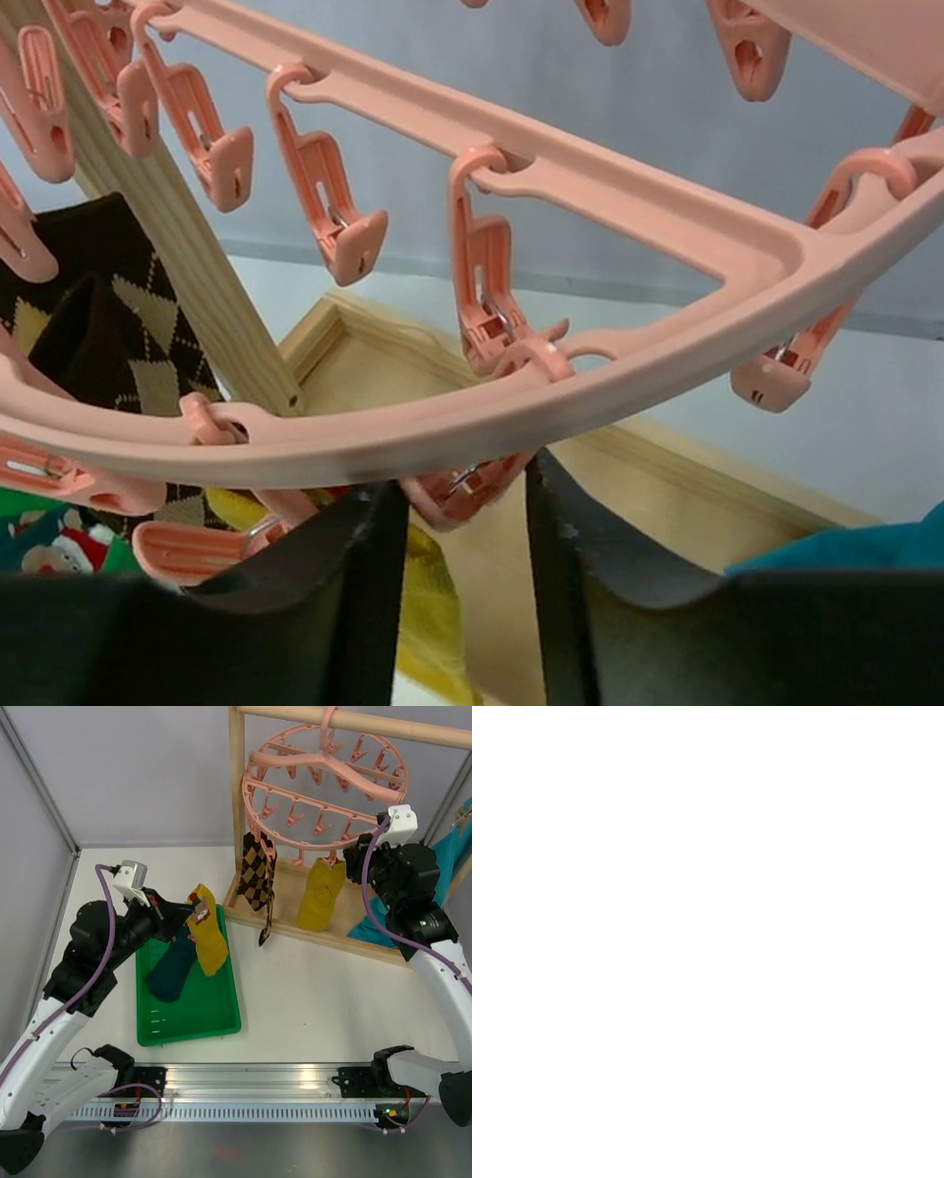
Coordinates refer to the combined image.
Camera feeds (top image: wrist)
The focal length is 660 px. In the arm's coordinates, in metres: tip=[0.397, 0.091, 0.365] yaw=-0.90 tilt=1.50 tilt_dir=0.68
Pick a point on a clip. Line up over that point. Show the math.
Clip: pixel (462, 487)
Where the gripper would land: (502, 703)
Error right in the picture: about 0.001 m
Error up in the picture: about -0.020 m, ignoring height (the point only appears above the landing spot because of the viewpoint)
Picture right, in the arm's axes = (cos(yaw), sin(yaw)) = (cos(-0.90), sin(-0.90)) = (0.622, -0.783)
Picture up, in the arm's axes = (-sin(yaw), cos(yaw)) = (0.783, 0.622)
Move = error right * picture right + error up * picture up = 0.001 * (0.622, -0.783) + (-0.020) * (0.783, 0.622) = (-0.015, -0.013) m
Target = tip + move = (0.397, 0.091) + (-0.015, -0.013) = (0.382, 0.078) m
Distance to move = sqrt((-0.015)^2 + (-0.013)^2) = 0.01985 m
Lined up already (within 0.02 m)? 0.01985 < 0.02, so yes
